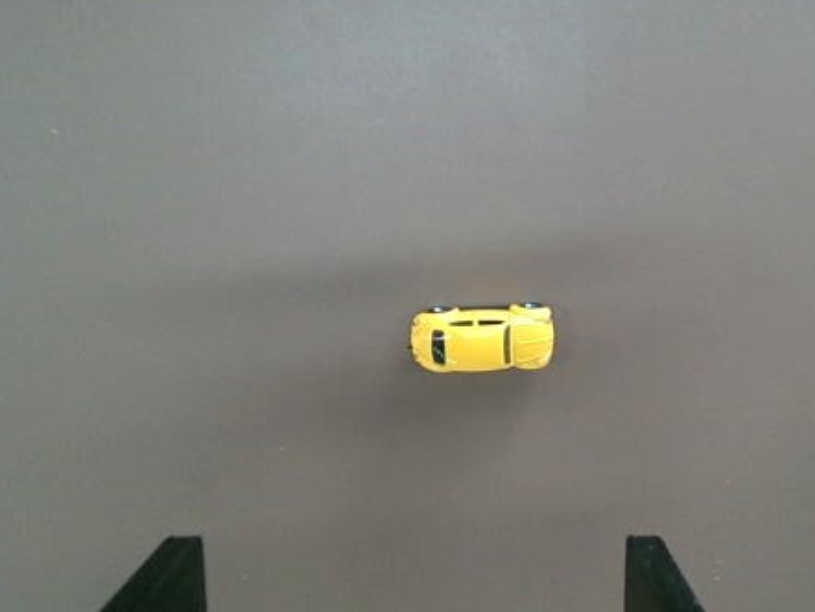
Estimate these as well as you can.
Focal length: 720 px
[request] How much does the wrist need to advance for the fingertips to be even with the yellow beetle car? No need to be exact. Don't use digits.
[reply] three hundred forty-eight millimetres
